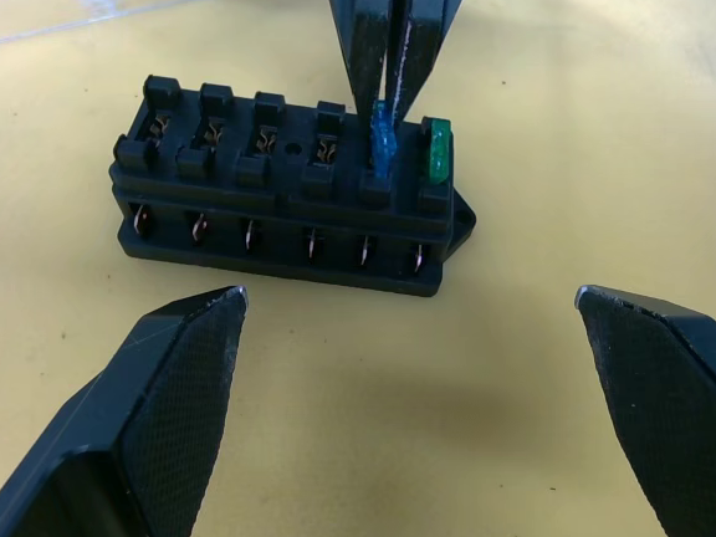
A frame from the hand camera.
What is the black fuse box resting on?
The black fuse box is resting on a flat tabletop-like surface.
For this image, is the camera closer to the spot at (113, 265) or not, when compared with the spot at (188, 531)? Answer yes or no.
No.
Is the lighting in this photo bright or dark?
Fairly bright
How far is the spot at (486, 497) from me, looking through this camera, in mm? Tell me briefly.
Maybe 111 millimetres.
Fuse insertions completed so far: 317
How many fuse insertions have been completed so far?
317 fuse insertions have been completed so far.
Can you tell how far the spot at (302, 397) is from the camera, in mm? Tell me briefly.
Roughly 123 millimetres from the viewpoint.
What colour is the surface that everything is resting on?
Pale yellow
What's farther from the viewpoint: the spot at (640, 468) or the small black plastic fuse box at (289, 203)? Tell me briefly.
The farther one is the small black plastic fuse box at (289, 203).
